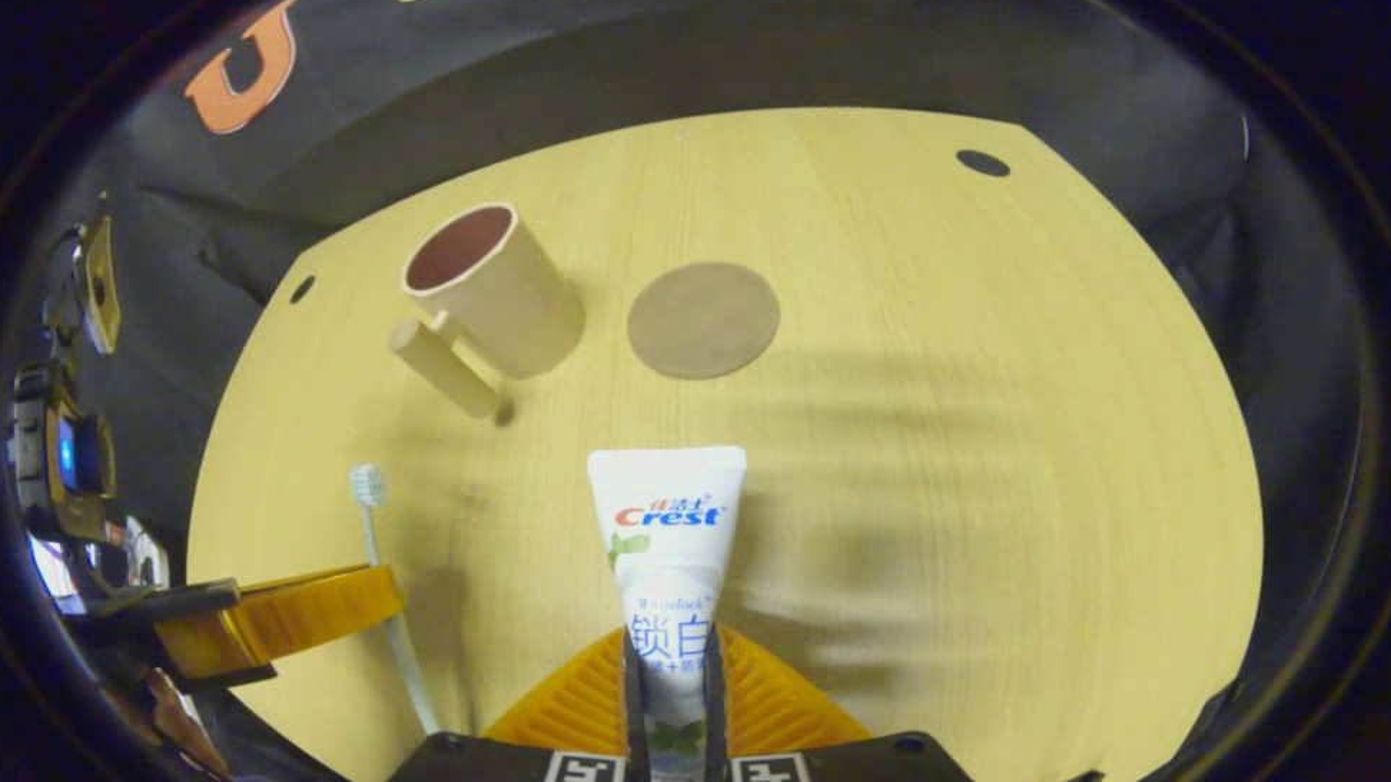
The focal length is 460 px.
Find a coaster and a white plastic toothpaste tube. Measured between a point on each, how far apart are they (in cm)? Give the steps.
Coaster: at (707, 310), depth ≈ 26.7 cm
White plastic toothpaste tube: at (669, 489), depth ≈ 13.3 cm
Offset across the image ≈ 10.7 cm
Depth offset = 26.7 − 13.3 = 13.4 cm
Total distance = √(offset across the image² + depth offset²) = √(10.7² + 13.4²) = 17.1 cm
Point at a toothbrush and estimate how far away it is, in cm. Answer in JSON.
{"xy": [364, 479], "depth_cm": 16.2}
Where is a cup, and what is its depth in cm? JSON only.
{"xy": [484, 281], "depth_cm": 19.5}
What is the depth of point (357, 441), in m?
0.298
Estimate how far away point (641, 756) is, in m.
0.075
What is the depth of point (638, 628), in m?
0.126
